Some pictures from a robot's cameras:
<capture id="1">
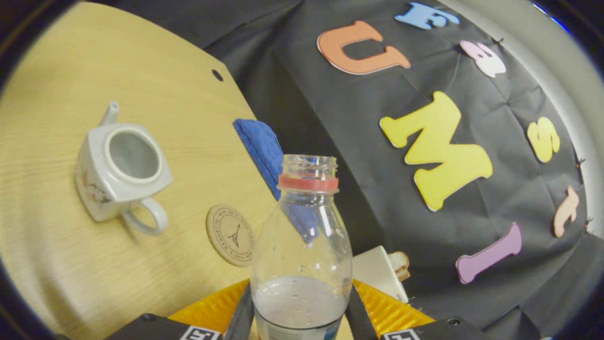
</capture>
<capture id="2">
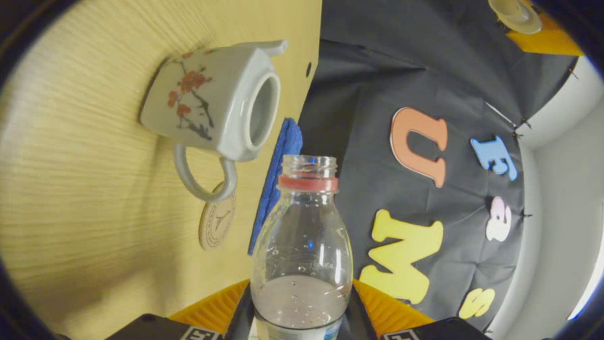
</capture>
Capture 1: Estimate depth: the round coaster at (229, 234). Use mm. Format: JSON {"value_mm": 232}
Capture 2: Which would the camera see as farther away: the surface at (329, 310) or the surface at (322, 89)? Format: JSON {"value": "surface at (322, 89)"}
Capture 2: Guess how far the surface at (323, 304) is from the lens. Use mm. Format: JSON {"value_mm": 91}
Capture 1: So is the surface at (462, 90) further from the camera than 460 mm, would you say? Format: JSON {"value": true}
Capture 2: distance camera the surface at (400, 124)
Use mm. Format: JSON {"value_mm": 814}
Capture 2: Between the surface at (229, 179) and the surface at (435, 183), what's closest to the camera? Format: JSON {"value": "surface at (229, 179)"}
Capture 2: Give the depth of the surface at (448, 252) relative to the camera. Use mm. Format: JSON {"value_mm": 668}
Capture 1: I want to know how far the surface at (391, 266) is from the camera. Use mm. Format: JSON {"value_mm": 445}
